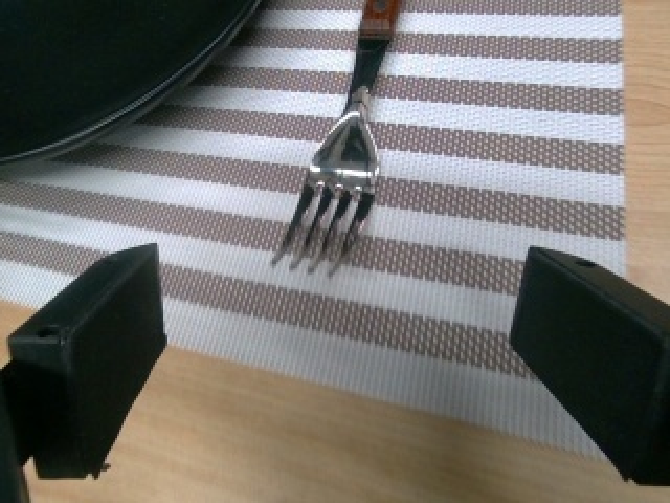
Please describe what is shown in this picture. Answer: A metal fork with a brown handle lies on a striped placemat beside a dark, round-edged dish on a wooden surface, with two black gripper fingers in the foreground.
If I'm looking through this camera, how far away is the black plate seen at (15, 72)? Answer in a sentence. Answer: That's 19.2 cm.
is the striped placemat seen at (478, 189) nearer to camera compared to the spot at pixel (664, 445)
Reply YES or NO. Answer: NO
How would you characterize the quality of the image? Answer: The image is somewhat soft and grainy, although the main objects remain clearly visible.
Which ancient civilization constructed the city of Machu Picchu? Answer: The Inca civilization
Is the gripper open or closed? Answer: The gripper is open.
